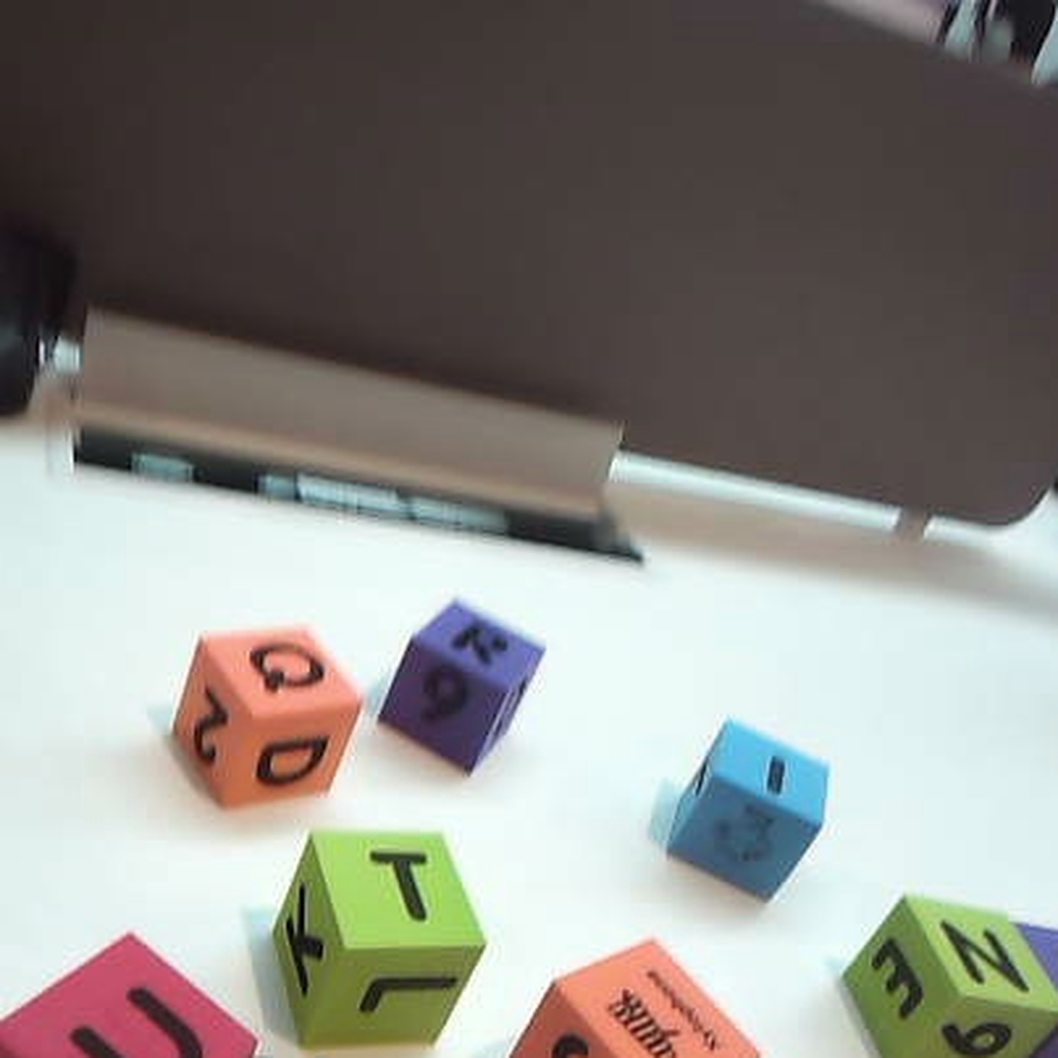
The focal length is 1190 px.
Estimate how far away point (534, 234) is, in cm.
76.5
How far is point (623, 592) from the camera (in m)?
0.740
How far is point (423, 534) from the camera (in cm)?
72.3
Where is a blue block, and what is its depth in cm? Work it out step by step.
Position in the image: (749, 815)
Edges: (720, 875), (784, 745)
Size in the image = sqrt((784 - 720)**2 + (875 - 745)**2) = 145 px
Actual size ~ 6.5 cm
Depth = focal length * actual size / size in the image = 1190 * 6.5 / 145 = 53.3 cm
